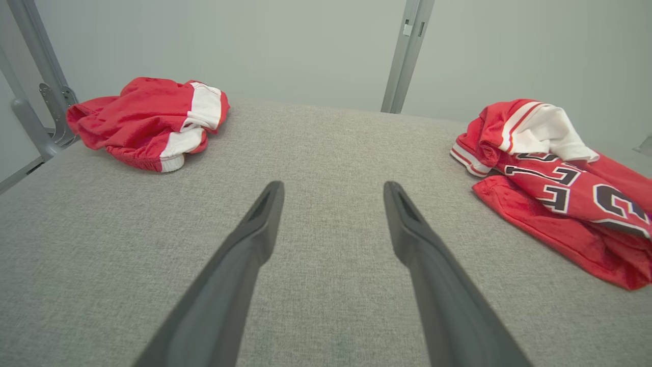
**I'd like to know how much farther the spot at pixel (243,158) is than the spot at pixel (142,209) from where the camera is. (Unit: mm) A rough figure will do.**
roughly 69 millimetres

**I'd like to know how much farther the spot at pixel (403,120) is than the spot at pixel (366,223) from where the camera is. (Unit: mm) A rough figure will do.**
roughly 213 millimetres

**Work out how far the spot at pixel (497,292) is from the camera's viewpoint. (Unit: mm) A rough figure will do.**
roughly 192 millimetres

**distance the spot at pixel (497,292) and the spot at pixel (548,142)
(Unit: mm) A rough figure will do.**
roughly 189 millimetres

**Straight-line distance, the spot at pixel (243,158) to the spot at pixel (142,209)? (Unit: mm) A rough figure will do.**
roughly 110 millimetres

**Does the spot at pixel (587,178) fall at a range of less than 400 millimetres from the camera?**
yes

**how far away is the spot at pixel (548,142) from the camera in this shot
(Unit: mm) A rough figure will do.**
roughly 270 millimetres

